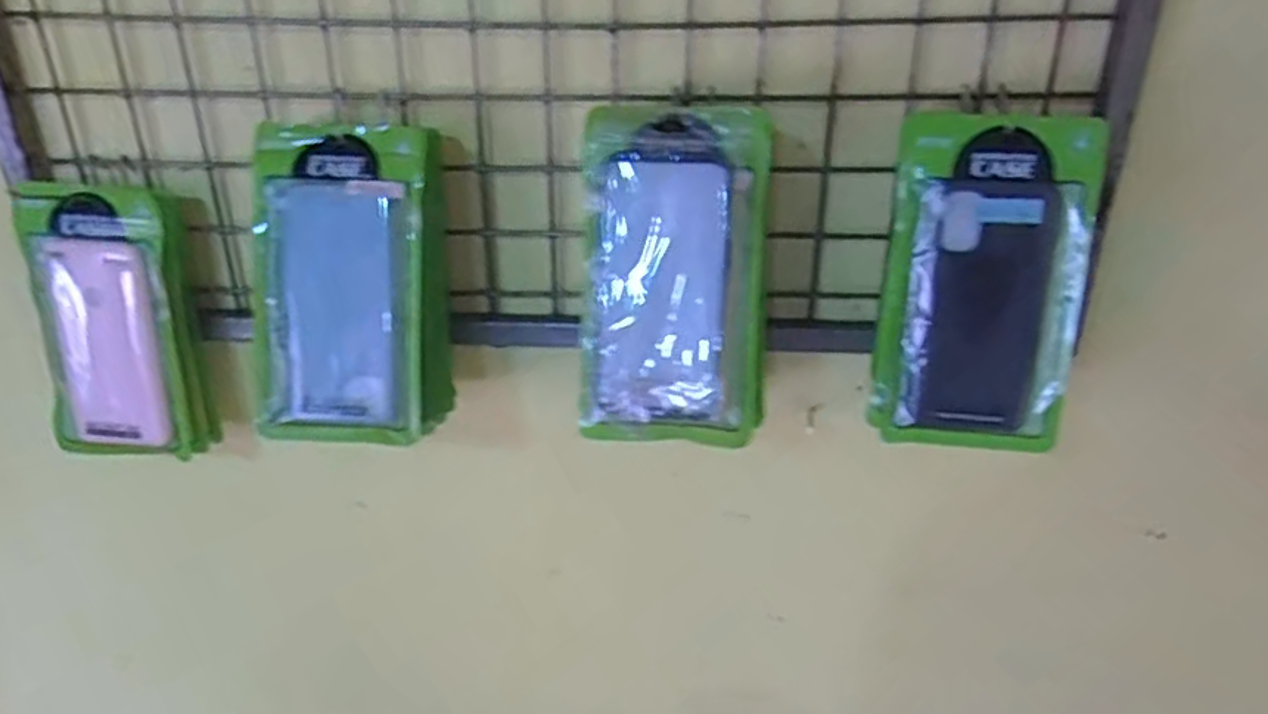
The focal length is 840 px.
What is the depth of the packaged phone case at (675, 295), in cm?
52.5
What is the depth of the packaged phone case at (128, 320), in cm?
63.3
